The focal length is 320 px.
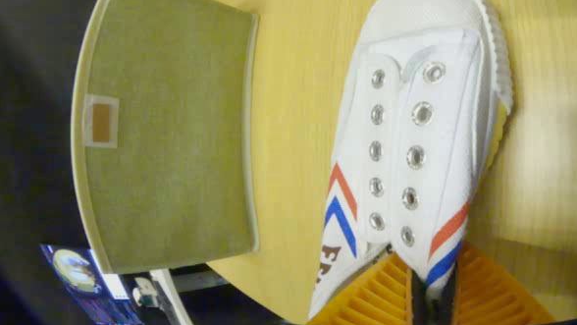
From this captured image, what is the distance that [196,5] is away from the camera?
0.256 metres

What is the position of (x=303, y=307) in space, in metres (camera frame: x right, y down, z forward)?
(-0.002, 0.165, 0.289)

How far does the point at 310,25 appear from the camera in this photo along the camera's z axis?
0.248m

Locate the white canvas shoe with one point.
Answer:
(418, 126)

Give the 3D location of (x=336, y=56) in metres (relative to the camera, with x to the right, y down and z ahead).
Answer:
(0.032, -0.090, 0.223)

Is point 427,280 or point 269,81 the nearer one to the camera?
point 427,280

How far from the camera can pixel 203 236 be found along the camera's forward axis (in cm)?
28.6

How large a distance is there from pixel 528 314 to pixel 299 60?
253 mm

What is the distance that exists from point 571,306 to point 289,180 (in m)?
0.230

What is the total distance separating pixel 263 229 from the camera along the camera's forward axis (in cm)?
31.5

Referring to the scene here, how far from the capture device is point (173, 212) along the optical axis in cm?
26.6

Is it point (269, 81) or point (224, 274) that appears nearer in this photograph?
point (269, 81)

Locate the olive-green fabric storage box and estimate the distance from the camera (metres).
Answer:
(173, 126), 0.264 metres

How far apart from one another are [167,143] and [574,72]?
0.960 feet

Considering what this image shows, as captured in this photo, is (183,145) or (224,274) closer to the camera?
(183,145)

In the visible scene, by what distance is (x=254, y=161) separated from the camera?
0.314 metres

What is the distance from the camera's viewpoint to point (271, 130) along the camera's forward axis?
0.289 metres

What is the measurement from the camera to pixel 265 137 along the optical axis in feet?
0.976

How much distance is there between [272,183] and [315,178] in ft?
0.199
